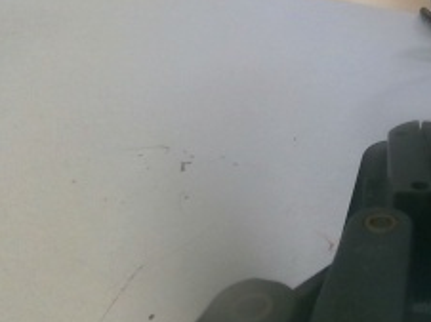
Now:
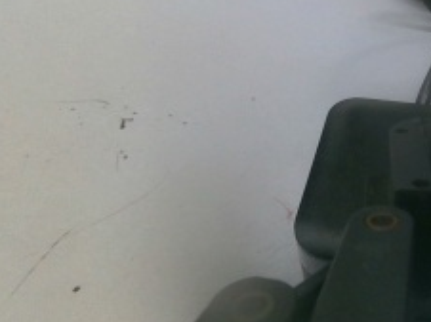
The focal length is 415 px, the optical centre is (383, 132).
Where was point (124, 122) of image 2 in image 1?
[184, 165]
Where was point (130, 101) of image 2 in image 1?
[188, 146]
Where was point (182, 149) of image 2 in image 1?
[234, 188]
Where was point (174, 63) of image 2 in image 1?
[224, 109]
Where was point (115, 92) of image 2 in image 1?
[175, 138]
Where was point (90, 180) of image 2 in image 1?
[158, 219]
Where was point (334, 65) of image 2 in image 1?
[368, 103]
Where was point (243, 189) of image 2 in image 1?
[289, 224]
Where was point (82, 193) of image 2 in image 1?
[152, 231]
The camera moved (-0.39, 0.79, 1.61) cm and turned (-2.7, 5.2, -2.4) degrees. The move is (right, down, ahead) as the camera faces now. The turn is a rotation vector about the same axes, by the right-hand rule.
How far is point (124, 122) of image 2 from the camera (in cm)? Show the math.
In image 1: (184, 165)
Lens distortion: small
Without the rotation = (184, 165) rotated by (2.7, -5.2, 2.4) degrees = (135, 137)
Disparity in y = 137 − 122 = 15 px
Pixels from centre = 137 − 132 = 5 px
Depth = (focal length × move down − pixels from centre × move ahead) ÷ disparity = (415 × 0.79 − 5 × 1.61) ÷ 15 = (327.85 − 8.05) ÷ 15 = 319.8 ÷ 15 = 21.3 cm
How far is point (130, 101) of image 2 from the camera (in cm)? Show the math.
In image 1: (188, 146)
Lens distortion: small
Without the rotation = (188, 146) rotated by (2.7, -5.2, 2.4) degrees = (140, 117)
Disparity in y = 117 − 101 = 16 px
Pixels from centre = 117 − 132 = -15 px
Depth = (focal length × move down − pixels from centre × move ahead) ÷ disparity = (415 × 0.79 − (-15) × 1.61) ÷ 16 = (327.85 − (-24.15)) ÷ 16 = 352 ÷ 16 = 22.0 cm
